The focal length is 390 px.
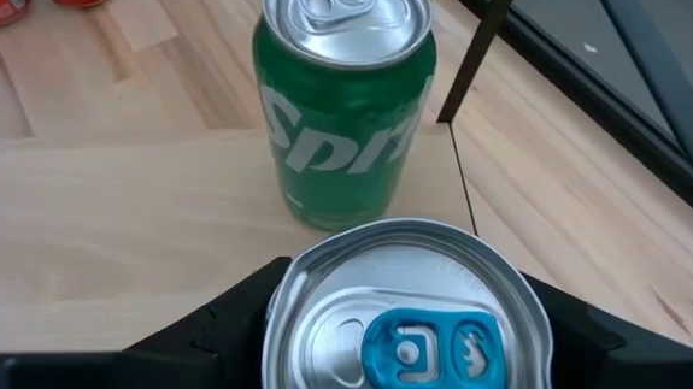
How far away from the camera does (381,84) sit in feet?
0.40

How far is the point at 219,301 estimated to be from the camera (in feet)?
0.25

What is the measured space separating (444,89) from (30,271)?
308 millimetres

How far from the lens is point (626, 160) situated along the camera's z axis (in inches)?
12.19

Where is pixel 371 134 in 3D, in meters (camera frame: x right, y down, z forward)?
(0.009, -0.020, 0.134)

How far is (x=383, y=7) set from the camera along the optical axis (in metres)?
0.12

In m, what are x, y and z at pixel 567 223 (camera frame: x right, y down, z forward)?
(0.160, 0.021, 0.280)

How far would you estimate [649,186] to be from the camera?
300 mm

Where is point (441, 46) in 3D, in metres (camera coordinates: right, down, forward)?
(0.087, -0.135, 0.358)

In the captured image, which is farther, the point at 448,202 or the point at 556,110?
the point at 556,110

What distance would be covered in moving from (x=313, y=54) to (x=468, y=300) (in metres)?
0.08

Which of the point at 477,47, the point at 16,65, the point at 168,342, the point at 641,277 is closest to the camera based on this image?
the point at 168,342

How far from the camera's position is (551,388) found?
0.224ft

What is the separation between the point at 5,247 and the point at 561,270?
33.4 cm

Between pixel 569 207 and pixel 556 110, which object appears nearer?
pixel 569 207

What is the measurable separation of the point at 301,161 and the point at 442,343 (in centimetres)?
10.3

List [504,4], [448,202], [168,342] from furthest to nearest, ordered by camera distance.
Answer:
1. [448,202]
2. [504,4]
3. [168,342]

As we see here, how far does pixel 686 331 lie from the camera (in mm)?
247

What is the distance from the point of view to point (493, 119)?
0.32 metres

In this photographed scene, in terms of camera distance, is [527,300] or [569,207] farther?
[569,207]

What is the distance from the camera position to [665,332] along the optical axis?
24.6 cm

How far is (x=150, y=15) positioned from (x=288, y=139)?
0.30 metres

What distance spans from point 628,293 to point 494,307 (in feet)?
0.83
